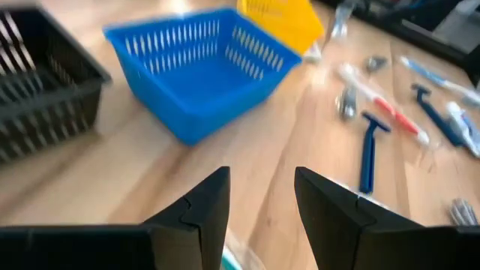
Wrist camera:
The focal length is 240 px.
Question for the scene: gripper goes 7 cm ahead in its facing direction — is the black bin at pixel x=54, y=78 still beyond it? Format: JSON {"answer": true}
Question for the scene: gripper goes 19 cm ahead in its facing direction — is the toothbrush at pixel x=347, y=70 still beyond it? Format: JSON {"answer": true}
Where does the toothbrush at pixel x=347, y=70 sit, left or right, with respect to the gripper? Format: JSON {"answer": "right"}
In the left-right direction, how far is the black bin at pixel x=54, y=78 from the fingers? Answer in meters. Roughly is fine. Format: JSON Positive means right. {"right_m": -0.17}
